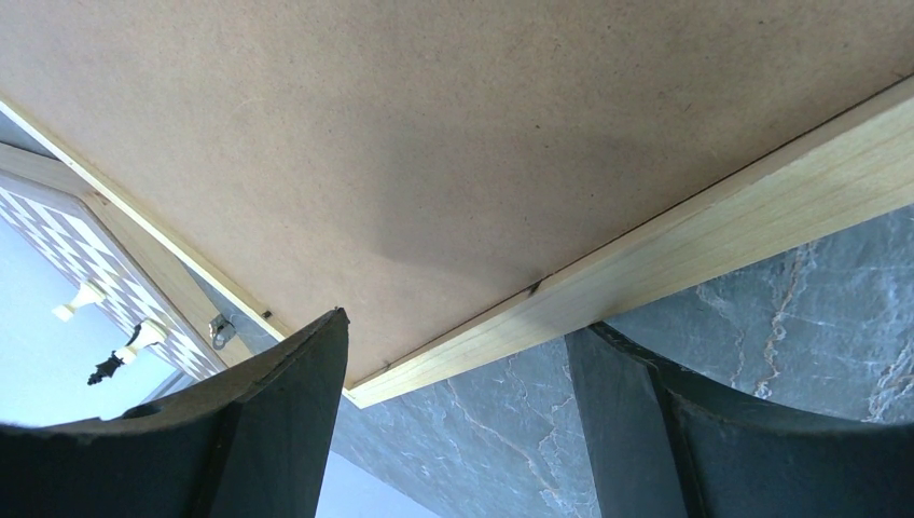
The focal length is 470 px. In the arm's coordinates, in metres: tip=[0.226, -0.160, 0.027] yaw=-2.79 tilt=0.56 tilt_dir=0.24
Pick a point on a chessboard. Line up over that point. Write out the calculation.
Chessboard: at (49, 216)
Going straight down, the gripper lands at: (480, 289)
Error right in the picture ≈ -0.346 m
Error up in the picture ≈ -0.104 m, after correcting for the viewing angle (in raw pixels, the point is above the landing spot)
Picture right, in the arm's axes = (cos(yaw), sin(yaw)) = (cos(-2.79), sin(-2.79)) = (-0.939, -0.344)
Picture up, in the arm's axes = (-sin(yaw), cos(yaw)) = (0.344, -0.939)
Move = error right × picture right + error up × picture up = -0.346 × (-0.939, -0.344) + (-0.104) × (0.344, -0.939) = (0.289, 0.217) m
Goal = tip + move = (0.226, -0.160) + (0.289, 0.217) = (0.515, 0.057) m
Length of the move = √(0.289² + 0.217²) = 0.361 m
Lined up already (within 0.02 m)? 0.361 ≥ 0.02, so no
